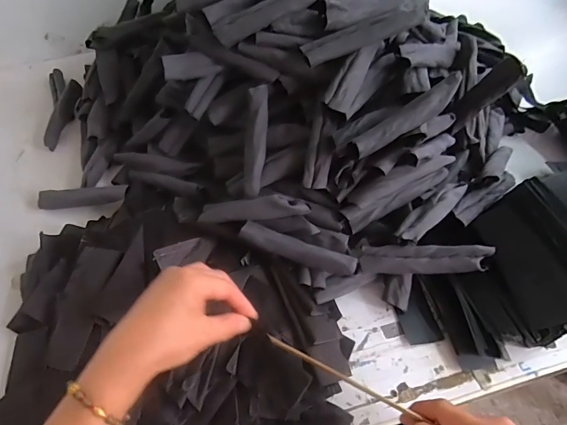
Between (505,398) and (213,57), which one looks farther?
(505,398)

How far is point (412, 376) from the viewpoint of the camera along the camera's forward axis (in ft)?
1.538

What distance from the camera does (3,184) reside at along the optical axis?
23.35 inches

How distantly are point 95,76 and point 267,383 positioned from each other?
56.2 cm

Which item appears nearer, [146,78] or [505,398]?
[146,78]

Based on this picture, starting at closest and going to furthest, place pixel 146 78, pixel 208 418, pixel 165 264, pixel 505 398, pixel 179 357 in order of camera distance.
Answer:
pixel 179 357
pixel 208 418
pixel 165 264
pixel 146 78
pixel 505 398

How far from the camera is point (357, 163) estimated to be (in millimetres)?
516

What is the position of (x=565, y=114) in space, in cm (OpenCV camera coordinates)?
(48.1, -16.9, 71.2)

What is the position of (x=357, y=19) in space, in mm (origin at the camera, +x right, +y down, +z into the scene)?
(91, -241, 491)

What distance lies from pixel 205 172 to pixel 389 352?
0.348 metres

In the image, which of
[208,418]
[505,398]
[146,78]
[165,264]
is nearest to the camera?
[208,418]

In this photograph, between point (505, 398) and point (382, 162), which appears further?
point (505, 398)

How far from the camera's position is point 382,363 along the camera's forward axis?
473 mm

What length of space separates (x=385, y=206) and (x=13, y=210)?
1.857 feet

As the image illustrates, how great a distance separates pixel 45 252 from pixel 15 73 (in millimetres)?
534

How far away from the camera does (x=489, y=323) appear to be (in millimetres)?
468

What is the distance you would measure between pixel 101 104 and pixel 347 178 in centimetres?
43.2

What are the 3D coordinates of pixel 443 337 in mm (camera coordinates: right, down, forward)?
(195, 154, 494)

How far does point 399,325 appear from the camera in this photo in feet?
1.645

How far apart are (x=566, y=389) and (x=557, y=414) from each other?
0.079 meters

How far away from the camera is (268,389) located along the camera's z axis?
16.72 inches

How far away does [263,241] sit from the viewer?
494 millimetres

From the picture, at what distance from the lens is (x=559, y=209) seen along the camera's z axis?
503 millimetres
